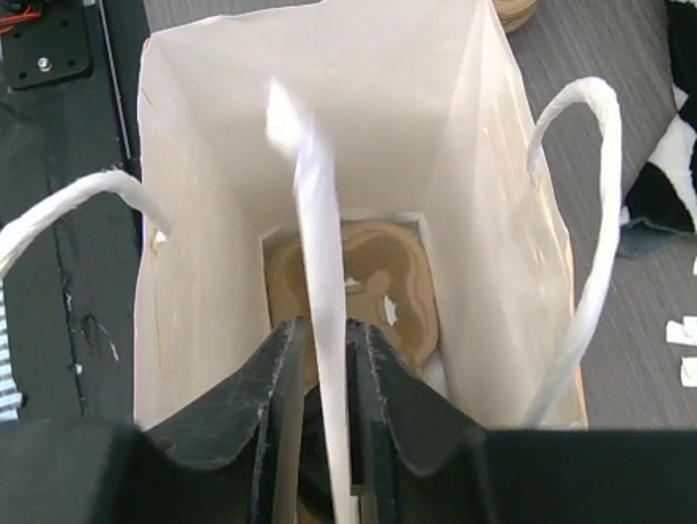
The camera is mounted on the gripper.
Depth of pixel (11, 71) from the viewer? In centimetres, please. Return JSON. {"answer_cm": 49.7}
quick q: pixel (688, 52) farther from cam than pixel (175, 35)? Return JSON. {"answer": true}
how much deeper in the frame is pixel (622, 291) than pixel (191, 63)
In centimetres, please. Return JSON. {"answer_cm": 23.5}
